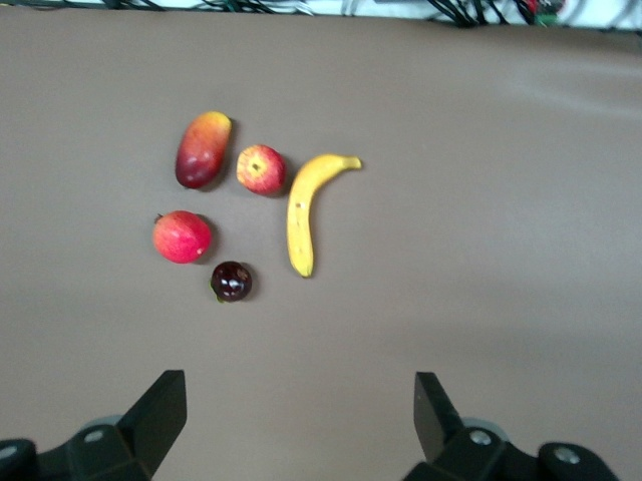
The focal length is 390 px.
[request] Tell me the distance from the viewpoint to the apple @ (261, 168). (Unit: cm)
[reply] Around 54.0 cm.
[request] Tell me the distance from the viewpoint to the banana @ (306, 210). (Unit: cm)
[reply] Around 56.5 cm.
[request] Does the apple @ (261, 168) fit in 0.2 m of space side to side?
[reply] yes
